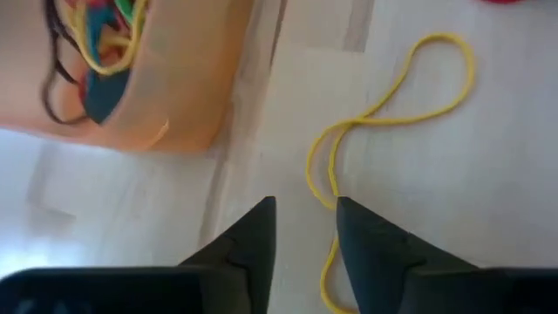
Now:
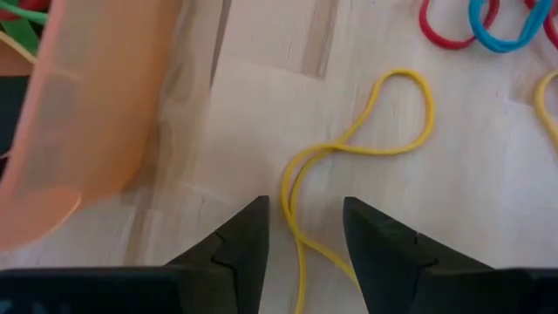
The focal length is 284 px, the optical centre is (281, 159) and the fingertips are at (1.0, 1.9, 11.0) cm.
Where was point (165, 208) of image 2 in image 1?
[236, 161]
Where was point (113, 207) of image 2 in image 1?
[200, 159]
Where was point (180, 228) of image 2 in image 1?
[246, 176]
